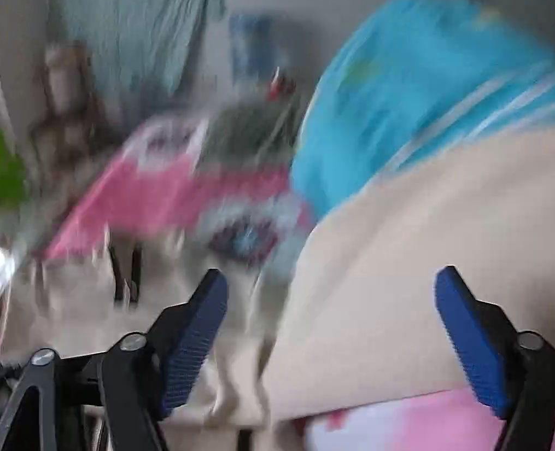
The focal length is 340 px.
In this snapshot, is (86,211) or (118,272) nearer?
(118,272)

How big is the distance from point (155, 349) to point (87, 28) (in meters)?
2.169

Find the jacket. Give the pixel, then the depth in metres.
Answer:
[66,311], 0.415 metres

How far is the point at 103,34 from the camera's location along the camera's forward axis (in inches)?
60.38

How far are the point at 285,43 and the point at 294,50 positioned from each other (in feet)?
0.206

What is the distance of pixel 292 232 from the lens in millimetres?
535

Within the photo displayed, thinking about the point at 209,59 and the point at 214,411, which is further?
the point at 209,59

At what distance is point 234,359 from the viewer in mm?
344

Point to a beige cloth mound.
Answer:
[514, 224]

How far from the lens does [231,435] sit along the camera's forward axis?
0.288 metres

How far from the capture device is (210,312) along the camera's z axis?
0.310ft

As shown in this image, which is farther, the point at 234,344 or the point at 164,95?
the point at 164,95

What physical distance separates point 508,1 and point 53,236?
2.007 m

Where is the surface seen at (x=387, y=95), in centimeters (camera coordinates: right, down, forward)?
(9.4, -11.2, 26.3)

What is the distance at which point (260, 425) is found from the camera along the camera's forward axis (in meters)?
0.288

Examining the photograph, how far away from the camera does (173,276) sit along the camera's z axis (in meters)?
0.439

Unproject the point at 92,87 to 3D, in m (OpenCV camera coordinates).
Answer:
(-1.154, -0.782, 1.681)

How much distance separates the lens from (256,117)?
0.712m

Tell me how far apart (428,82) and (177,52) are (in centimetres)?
170.6

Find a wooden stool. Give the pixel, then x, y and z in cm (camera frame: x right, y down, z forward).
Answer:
[60,86], at (-131.2, -75.0, 154.9)
